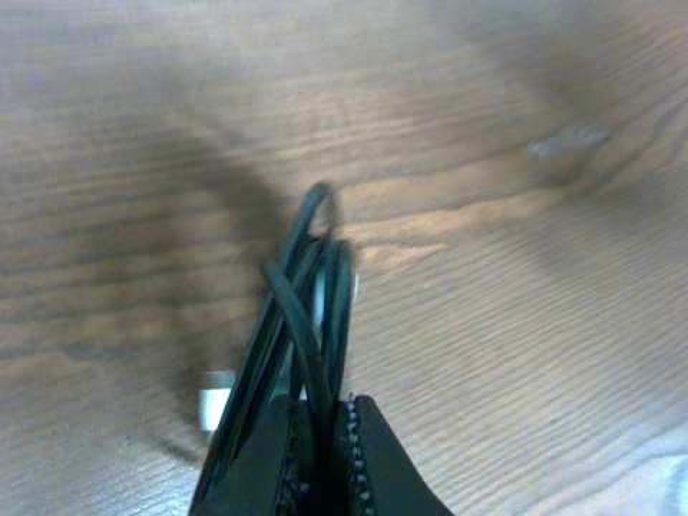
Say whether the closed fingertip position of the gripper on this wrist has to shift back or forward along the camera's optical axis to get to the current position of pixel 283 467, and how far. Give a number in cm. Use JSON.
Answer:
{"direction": "back", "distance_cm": 2.7}

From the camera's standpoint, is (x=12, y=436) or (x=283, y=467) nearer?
(x=283, y=467)

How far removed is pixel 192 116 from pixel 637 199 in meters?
0.327

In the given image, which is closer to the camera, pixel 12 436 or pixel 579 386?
pixel 12 436

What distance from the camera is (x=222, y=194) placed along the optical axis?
0.247m

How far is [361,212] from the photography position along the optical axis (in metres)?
0.274

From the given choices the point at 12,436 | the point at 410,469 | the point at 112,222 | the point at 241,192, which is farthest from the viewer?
the point at 241,192

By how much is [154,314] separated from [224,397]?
5.2cm

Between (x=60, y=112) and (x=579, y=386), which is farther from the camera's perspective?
(x=579, y=386)

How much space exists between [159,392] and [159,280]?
0.173ft

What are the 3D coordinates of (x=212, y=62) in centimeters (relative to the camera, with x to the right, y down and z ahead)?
(-7.6, -11.4, 26.7)

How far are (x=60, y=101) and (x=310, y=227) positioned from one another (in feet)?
0.471

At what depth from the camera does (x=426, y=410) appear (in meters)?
0.255

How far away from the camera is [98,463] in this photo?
19.4 centimetres

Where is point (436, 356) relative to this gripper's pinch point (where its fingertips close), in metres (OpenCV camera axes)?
(0.057, 0.022, 0.171)

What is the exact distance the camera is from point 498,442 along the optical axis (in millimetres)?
264

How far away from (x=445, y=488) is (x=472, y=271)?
0.124 meters

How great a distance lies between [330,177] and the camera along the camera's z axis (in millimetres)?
273

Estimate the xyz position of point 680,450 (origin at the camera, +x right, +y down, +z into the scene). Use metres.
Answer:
(0.218, 0.125, 0.309)

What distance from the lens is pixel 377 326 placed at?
0.258 metres

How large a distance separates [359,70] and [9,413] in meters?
0.266

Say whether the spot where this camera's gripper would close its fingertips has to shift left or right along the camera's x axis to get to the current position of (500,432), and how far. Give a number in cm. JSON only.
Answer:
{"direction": "right", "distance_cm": 9.4}

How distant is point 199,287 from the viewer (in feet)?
0.754

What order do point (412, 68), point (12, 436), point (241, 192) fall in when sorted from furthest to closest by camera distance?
point (412, 68) → point (241, 192) → point (12, 436)

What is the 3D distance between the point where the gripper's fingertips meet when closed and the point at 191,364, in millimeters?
142

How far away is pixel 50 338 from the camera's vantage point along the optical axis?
0.201 m

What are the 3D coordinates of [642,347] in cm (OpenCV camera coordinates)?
(20.3, 6.1, 32.2)
